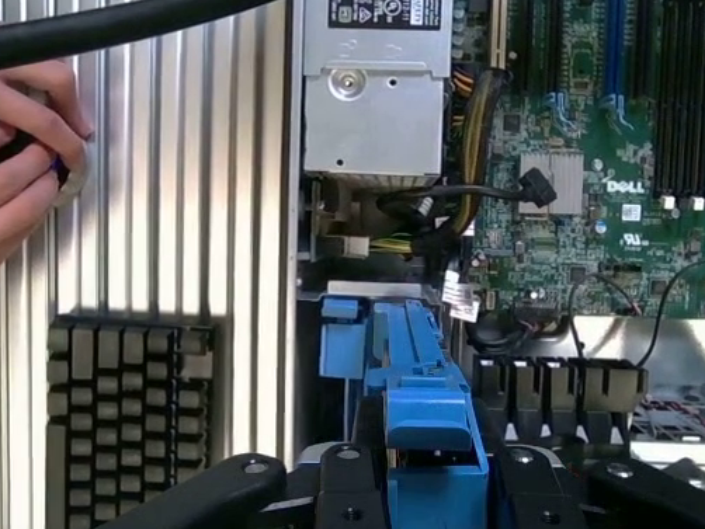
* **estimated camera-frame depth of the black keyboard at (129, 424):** 40.9 centimetres.
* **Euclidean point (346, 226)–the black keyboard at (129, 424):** 21.4 centimetres.
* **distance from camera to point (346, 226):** 38.2 centimetres.
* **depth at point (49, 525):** 42.4 centimetres.
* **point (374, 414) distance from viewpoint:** 13.6 centimetres.
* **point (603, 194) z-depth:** 38.7 centimetres.
